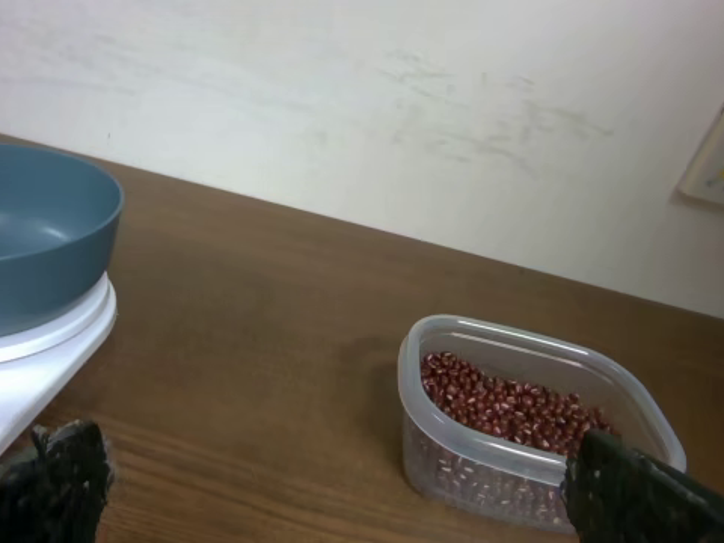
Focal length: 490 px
What's the distance to pixel (281, 408) from the camera position? Answer in a sentence. In this image, the depth of pixel (281, 408) is roughly 33.1 centimeters.
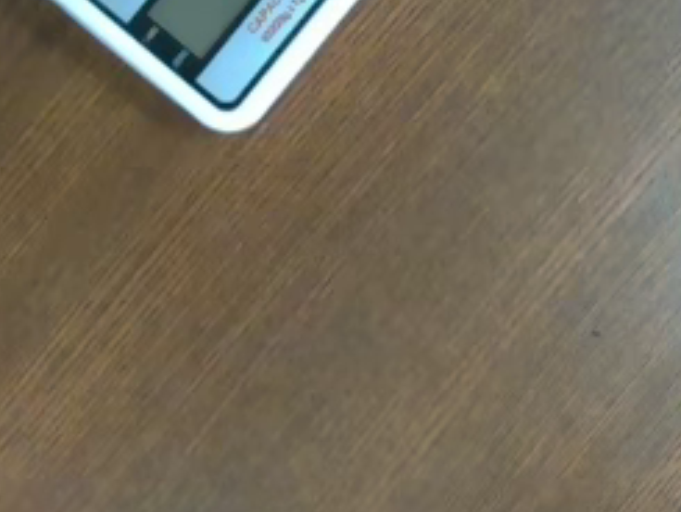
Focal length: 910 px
What's the distance to pixel (679, 357) from the camera position? Answer in a sentence. In this image, the depth of pixel (679, 357) is roughly 29.0 centimeters.
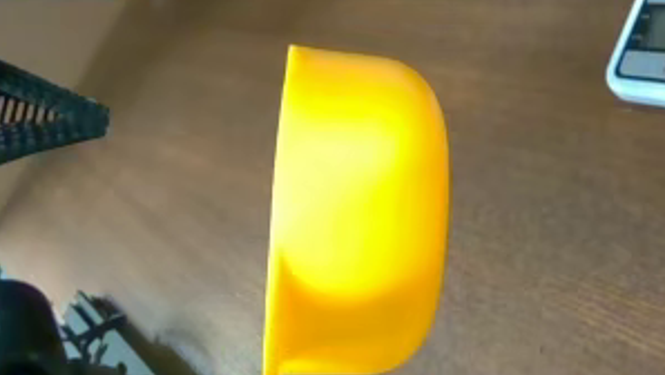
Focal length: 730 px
What's the distance to pixel (32, 99) from the camera position? Answer in a sentence. In this image, the depth of pixel (32, 99) is roughly 32.6 centimeters.
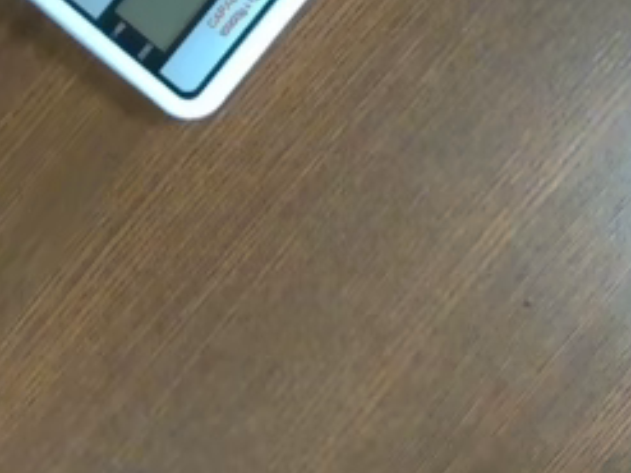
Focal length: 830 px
What's the distance to pixel (282, 203) from the camera position? Answer in a sentence. In this image, the depth of pixel (282, 203) is roughly 28.0 centimeters.
